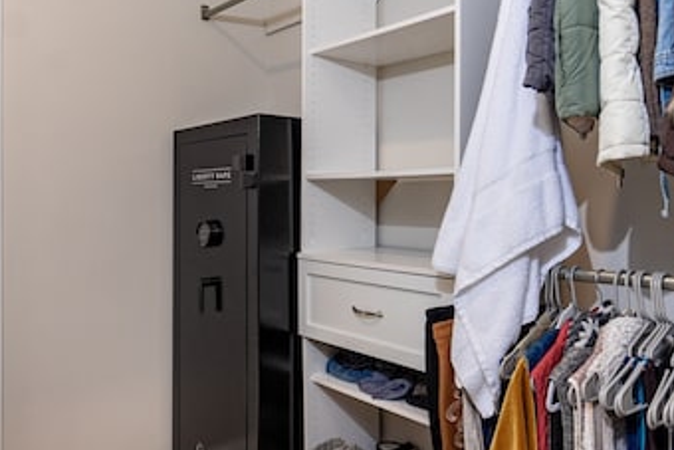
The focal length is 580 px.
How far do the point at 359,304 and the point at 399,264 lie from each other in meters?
0.18

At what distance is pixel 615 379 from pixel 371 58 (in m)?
1.26

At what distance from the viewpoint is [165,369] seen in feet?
7.67

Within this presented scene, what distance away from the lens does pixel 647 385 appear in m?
1.11

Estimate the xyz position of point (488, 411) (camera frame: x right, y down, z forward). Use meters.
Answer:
(0.31, 0.39, 1.29)

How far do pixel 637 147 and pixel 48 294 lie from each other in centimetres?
185

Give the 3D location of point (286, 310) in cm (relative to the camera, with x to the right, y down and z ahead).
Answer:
(-18, 28, 194)

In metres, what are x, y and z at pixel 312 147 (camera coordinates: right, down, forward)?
(-0.09, -0.26, 1.90)

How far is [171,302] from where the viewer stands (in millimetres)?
2329

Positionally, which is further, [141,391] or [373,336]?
[141,391]

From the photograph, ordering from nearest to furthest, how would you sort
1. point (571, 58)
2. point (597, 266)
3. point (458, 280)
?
point (571, 58)
point (458, 280)
point (597, 266)

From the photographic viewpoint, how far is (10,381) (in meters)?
1.93

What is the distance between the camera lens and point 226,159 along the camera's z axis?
1.96 metres

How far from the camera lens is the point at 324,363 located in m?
1.98

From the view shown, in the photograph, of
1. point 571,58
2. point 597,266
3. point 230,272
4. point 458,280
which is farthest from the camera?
point 230,272

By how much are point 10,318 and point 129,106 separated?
34.8 inches

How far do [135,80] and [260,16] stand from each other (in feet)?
2.27

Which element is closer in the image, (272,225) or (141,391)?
(272,225)

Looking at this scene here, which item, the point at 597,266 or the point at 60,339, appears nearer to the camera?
the point at 597,266

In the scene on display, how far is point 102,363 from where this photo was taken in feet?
7.05

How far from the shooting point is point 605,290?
61.6 inches

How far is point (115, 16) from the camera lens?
2119mm

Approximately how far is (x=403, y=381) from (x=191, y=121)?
1321mm
